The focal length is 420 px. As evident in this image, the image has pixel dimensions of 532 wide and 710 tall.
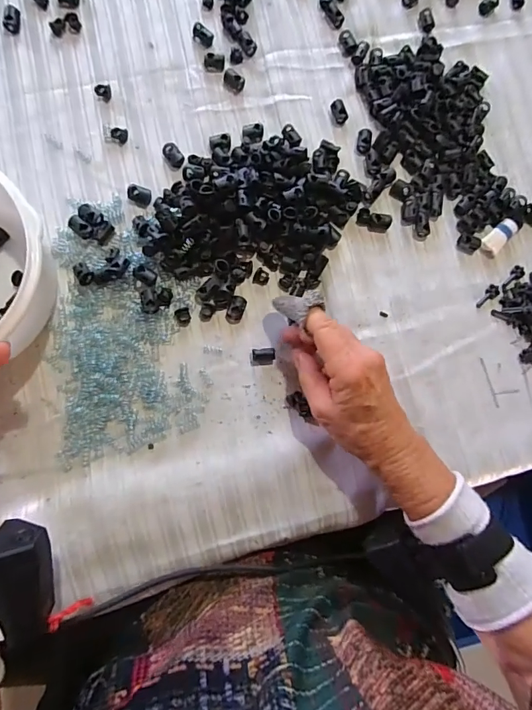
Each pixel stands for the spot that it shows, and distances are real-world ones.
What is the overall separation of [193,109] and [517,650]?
1.631 ft

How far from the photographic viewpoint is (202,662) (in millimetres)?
281

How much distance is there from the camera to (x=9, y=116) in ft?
1.242

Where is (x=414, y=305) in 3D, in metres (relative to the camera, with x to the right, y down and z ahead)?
(0.137, -0.045, 0.390)

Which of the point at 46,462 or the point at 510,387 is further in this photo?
the point at 510,387

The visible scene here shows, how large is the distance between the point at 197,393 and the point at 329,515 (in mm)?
152

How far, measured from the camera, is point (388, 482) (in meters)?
0.307

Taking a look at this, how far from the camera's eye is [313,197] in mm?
380

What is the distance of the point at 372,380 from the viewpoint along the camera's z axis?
0.302 m

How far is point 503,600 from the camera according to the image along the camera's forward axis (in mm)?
281

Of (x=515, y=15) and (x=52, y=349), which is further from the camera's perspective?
(x=515, y=15)

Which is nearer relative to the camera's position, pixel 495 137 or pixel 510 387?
pixel 510 387

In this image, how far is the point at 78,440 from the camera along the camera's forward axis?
34.5cm

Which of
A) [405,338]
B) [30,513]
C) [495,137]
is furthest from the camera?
[495,137]

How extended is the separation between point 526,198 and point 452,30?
19.6 cm

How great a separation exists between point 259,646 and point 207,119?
440 millimetres

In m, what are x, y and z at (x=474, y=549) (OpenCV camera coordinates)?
(0.142, 0.133, 0.288)

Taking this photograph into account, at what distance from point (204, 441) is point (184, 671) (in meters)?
0.156

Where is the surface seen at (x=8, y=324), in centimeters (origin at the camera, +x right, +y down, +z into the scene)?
(-17.3, -2.0, 28.3)

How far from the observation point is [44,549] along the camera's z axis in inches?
9.84

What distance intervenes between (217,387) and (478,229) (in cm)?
28.7

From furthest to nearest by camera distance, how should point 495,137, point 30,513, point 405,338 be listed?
1. point 495,137
2. point 405,338
3. point 30,513

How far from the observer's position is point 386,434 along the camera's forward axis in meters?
0.304
